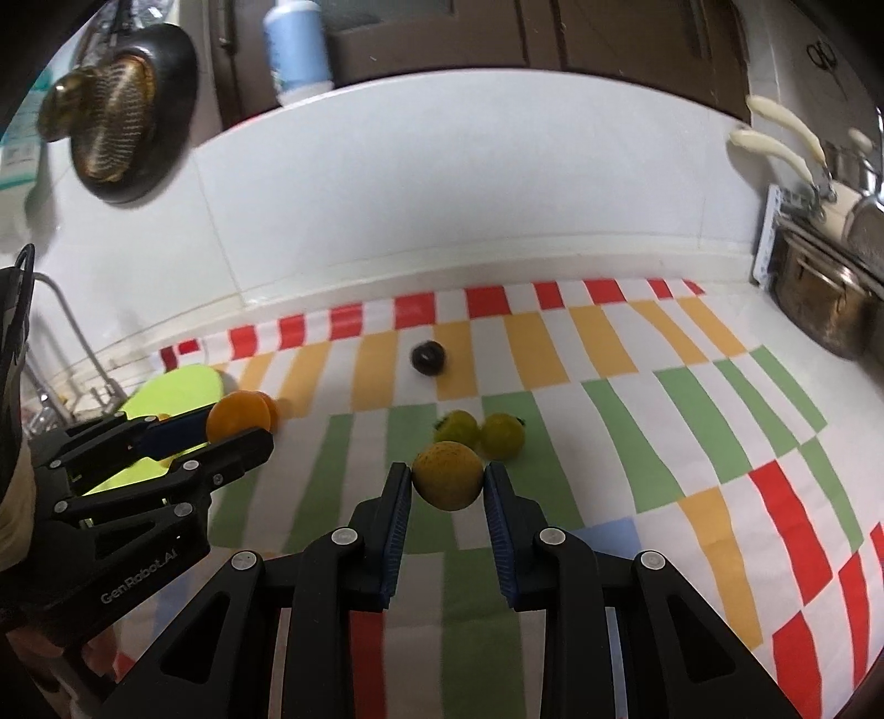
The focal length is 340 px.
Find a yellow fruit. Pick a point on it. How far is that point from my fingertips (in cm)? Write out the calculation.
Where the fingertips would meet: pixel (450, 474), depth ≈ 12.9 cm
Yellow fruit: pixel (446, 473), depth ≈ 11.4 cm
Forward = object depth - fingertip depth = 11.4 - 12.9 = -1.5 cm
Right of the fingertips ≈ -0.1 cm
Down from the fingertips ≈ -0.5 cm
Distance = √(forward² + right² + down²) = √((-1.5)² + (-0.1)² + (-0.5)²) = 1.6 cm
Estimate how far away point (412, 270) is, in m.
0.340
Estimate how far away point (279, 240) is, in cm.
30.9
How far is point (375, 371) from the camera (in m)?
0.290
